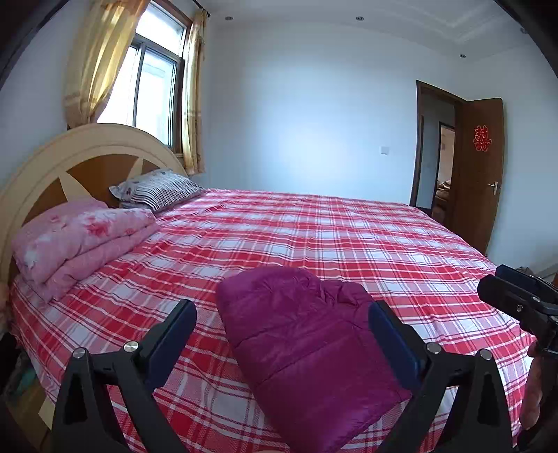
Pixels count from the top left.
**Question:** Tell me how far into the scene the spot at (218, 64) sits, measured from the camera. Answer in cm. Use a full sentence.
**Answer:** The spot at (218, 64) sits 182.2 centimeters from the camera.

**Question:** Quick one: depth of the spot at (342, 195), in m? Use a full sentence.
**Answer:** The camera is separated from the spot at (342, 195) by 2.321 meters.

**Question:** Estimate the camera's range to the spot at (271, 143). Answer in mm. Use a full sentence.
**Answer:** The spot at (271, 143) is at a depth of 2191 millimeters.

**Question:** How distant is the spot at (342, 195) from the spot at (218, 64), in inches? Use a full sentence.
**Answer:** Between the spot at (218, 64) and the spot at (342, 195), the distance is 85.7 inches.

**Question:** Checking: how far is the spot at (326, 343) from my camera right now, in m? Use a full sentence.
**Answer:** The camera sees the spot at (326, 343) at a depth of 0.252 meters.

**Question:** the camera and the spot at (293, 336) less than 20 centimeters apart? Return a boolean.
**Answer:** false

